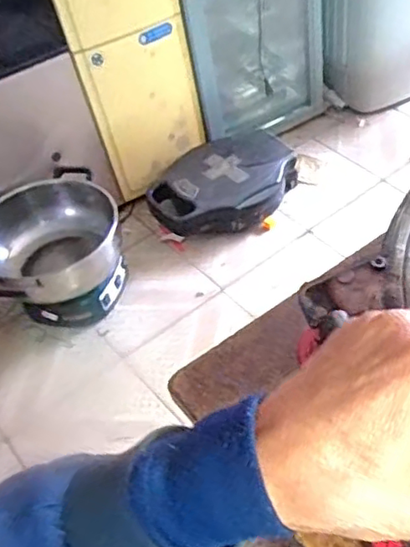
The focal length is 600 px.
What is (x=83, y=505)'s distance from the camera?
0.848 feet

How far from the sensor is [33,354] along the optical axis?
4.899 ft

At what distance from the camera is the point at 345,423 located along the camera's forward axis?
21.0cm

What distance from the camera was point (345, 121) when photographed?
1.99 metres

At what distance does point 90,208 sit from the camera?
1552 millimetres

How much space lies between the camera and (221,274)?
1576 mm

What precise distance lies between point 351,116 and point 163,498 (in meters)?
1.93

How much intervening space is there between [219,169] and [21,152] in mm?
492

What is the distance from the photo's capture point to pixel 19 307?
1.63 meters

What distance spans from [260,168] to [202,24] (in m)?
0.39

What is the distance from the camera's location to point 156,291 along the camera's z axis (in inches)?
62.70

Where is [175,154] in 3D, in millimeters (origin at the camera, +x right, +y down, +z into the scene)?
(-71, -331, 1824)

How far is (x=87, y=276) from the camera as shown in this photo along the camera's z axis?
1.46m

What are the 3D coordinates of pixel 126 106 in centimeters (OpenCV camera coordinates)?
(-18.6, -41.9, 167.3)

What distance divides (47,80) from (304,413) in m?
1.44

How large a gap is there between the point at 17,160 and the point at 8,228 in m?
0.17

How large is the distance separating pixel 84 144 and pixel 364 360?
1522 mm

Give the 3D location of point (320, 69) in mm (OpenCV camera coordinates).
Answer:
(365, -615, 1896)
